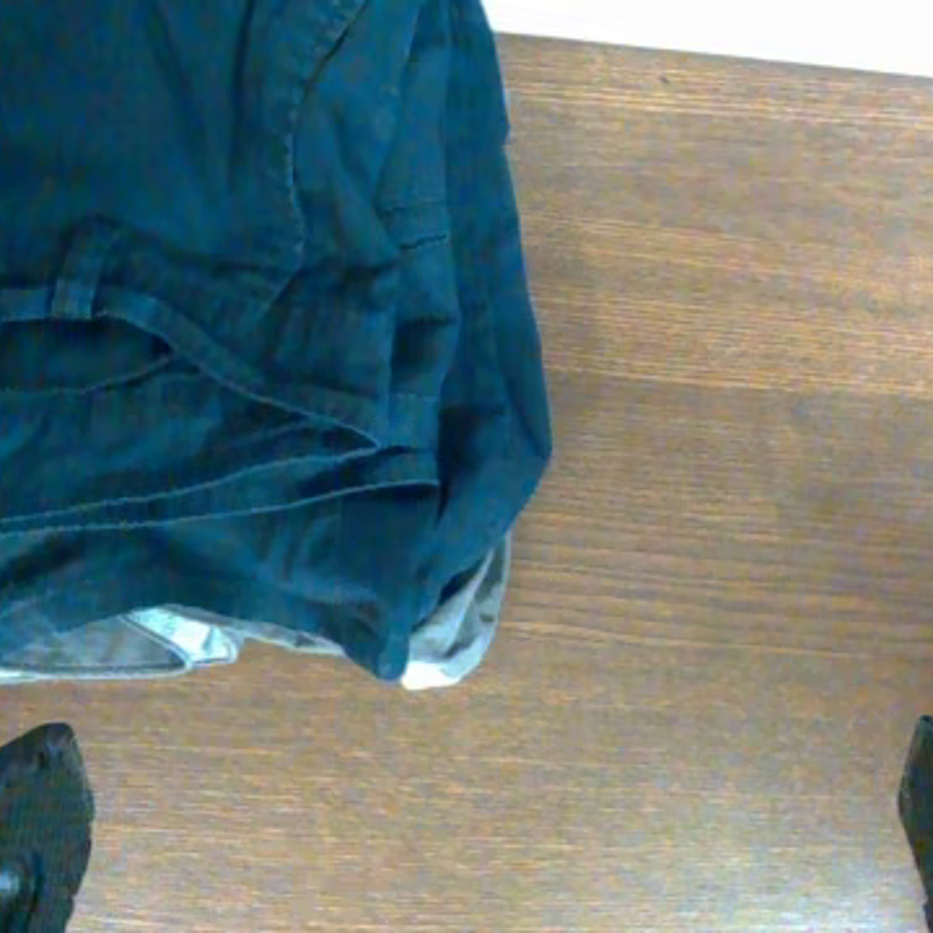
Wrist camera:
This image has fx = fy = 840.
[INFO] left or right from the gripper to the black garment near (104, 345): left
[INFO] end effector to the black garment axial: 177 millimeters
